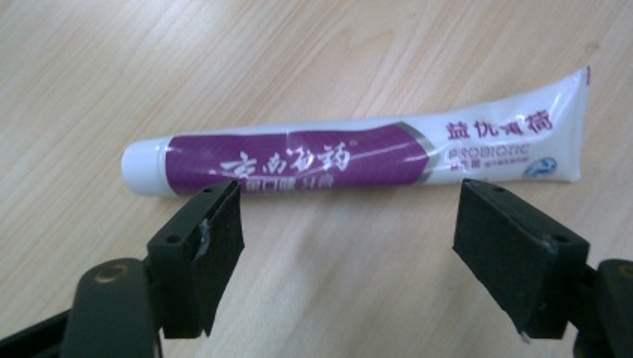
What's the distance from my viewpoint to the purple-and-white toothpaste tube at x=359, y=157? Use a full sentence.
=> The purple-and-white toothpaste tube at x=359, y=157 sits 12.9 centimeters from the camera.
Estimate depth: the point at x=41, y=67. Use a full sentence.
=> From the viewpoint of this photo, the point at x=41, y=67 is 20.9 centimeters away.
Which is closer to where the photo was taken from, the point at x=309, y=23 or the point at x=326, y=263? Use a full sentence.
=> Of the point at x=309, y=23 and the point at x=326, y=263, nearest the camera position is the point at x=326, y=263.
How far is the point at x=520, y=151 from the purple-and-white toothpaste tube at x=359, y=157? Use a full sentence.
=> Measured point to point, the point at x=520, y=151 and the purple-and-white toothpaste tube at x=359, y=157 are 6.2 centimeters apart.
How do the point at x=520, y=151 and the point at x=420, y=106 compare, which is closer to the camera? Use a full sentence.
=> Of the point at x=520, y=151 and the point at x=420, y=106, the camera is closer to the point at x=520, y=151.
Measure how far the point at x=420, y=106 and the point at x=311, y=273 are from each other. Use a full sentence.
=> The distance from the point at x=420, y=106 to the point at x=311, y=273 is 9.5 centimeters.
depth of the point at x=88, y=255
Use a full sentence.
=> The z-distance from the camera to the point at x=88, y=255 is 16.7 centimeters.
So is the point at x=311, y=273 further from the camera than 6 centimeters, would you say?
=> Yep
